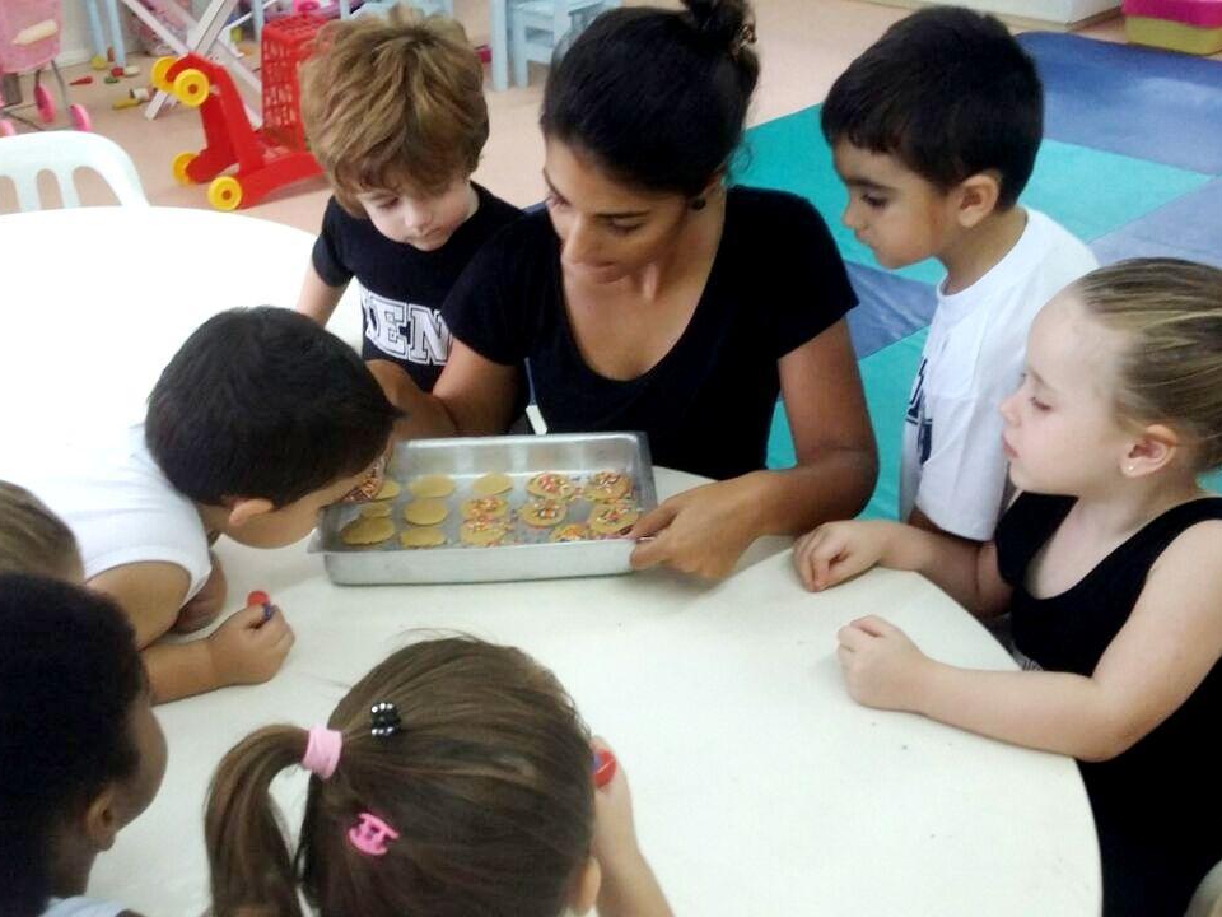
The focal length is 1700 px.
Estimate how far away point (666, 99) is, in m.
1.468
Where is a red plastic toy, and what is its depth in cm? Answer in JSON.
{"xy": [233, 125], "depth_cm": 385.9}
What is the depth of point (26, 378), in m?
1.855
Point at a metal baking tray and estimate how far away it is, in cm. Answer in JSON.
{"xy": [521, 538], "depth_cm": 154.3}
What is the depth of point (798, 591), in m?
1.484
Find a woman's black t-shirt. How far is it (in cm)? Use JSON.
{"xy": [705, 358], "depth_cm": 167.7}
